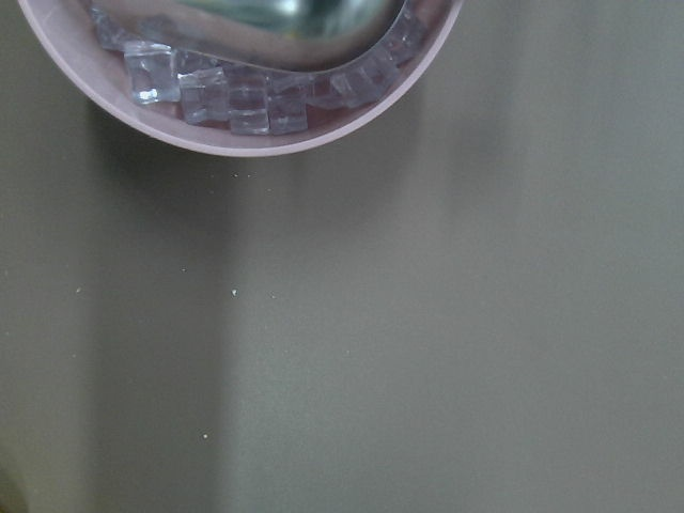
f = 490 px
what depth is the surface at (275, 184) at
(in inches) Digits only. 12.3
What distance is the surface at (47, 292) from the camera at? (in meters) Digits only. 0.312
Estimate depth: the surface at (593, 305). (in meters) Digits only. 0.329
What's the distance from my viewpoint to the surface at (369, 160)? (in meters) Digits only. 0.312
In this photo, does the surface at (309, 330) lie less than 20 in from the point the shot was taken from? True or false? true
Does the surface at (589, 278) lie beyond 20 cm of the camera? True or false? true
